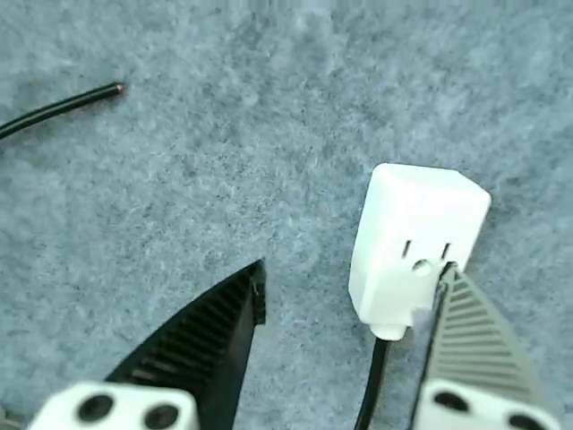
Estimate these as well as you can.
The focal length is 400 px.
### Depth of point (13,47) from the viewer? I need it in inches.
4.7 inches

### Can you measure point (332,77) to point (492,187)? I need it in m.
0.063 metres

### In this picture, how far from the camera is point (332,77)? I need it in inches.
4.7 inches

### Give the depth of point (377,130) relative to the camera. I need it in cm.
12.4 centimetres

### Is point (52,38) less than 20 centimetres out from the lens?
Yes

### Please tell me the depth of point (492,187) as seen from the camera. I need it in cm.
13.1 centimetres

